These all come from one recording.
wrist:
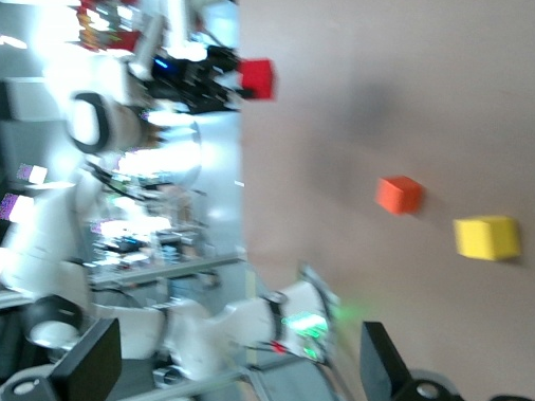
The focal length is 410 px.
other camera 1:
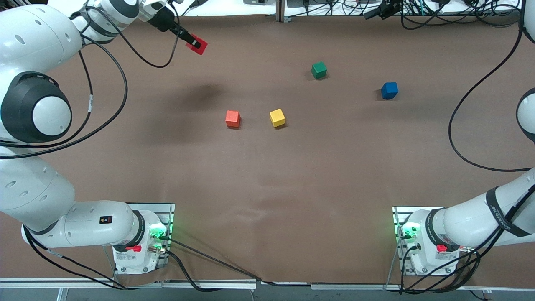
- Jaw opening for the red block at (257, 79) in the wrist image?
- Approximately 6 centimetres.
